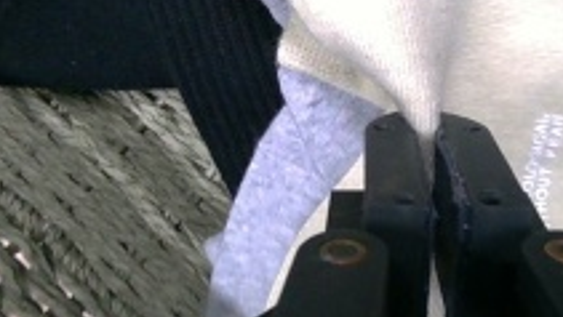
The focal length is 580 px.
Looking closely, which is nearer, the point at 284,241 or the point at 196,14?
the point at 284,241

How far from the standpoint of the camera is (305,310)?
63mm

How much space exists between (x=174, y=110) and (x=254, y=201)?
43 millimetres

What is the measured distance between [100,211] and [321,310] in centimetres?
13.3

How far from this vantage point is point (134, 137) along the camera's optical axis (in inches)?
6.90

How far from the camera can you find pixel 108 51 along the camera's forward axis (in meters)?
0.161

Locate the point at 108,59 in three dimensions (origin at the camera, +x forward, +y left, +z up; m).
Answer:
(0.162, 0.045, 0.027)

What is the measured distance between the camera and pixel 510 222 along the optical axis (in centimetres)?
7.4

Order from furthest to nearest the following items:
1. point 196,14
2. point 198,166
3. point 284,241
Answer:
point 198,166 → point 196,14 → point 284,241

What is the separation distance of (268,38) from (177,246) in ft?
0.225

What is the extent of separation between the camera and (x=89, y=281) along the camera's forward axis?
18.6 cm

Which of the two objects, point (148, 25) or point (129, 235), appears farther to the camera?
point (129, 235)

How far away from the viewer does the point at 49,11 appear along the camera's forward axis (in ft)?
0.531

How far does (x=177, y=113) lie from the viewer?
171 millimetres

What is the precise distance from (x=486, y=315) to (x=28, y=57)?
13.7cm

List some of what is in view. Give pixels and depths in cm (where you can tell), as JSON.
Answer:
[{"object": "cream sock", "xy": [446, 25]}, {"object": "light grey sock", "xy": [273, 193], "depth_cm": 13.0}]

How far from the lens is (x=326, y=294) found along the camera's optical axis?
65 millimetres

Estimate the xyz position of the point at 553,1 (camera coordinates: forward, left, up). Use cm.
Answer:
(9.1, -4.6, 2.7)
